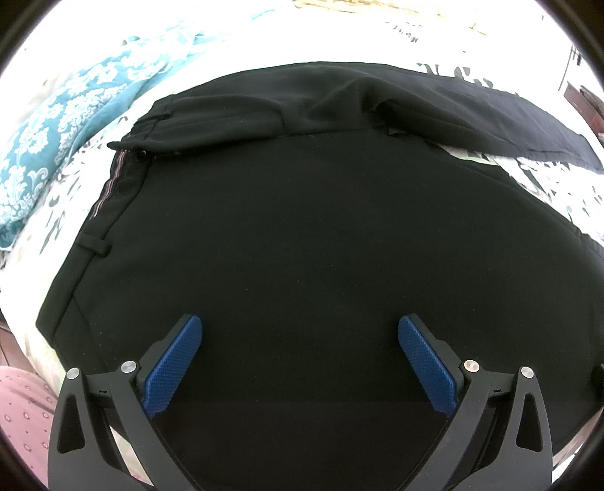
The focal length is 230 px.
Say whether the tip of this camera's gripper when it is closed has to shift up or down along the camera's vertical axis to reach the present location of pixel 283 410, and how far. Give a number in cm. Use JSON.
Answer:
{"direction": "down", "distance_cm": 3.5}

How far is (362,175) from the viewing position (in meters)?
0.128

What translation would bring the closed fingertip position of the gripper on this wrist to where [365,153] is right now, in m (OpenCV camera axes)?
(0.043, -0.097, 0.005)

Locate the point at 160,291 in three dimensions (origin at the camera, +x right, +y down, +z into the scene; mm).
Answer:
(-76, 23, 111)

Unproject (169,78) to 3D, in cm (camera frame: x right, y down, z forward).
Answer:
(-26.7, -35.1, 32.4)

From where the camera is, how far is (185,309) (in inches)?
4.13

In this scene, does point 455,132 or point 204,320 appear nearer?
point 204,320

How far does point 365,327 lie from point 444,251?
0.056 meters

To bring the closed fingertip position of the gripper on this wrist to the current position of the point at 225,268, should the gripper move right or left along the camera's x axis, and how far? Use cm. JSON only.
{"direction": "left", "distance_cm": 3.7}

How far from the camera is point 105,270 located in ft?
0.395

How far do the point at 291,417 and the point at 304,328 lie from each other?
4.2 cm

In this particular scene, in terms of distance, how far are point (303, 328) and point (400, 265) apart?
0.053 m

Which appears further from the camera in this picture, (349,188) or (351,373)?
(349,188)

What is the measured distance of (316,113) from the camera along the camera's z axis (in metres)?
0.148

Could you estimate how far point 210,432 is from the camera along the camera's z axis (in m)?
0.078

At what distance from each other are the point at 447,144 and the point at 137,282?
0.251 m

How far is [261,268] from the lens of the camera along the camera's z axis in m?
0.111

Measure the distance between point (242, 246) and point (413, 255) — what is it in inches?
3.39

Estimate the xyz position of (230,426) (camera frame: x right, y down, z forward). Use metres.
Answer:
(-0.032, 0.081, 0.080)

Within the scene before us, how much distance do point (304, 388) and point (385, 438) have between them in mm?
47

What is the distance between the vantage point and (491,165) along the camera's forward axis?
12.6 centimetres

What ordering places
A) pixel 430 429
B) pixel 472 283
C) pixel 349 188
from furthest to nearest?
pixel 349 188, pixel 472 283, pixel 430 429

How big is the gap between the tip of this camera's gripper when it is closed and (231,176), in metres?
0.094

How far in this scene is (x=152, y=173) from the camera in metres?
0.162

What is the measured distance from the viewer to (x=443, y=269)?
0.099 meters

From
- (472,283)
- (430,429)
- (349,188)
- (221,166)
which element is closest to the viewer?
(430,429)
